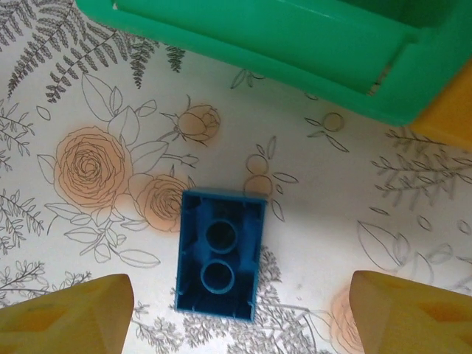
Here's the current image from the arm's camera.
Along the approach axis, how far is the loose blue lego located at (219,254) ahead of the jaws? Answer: 20 mm.
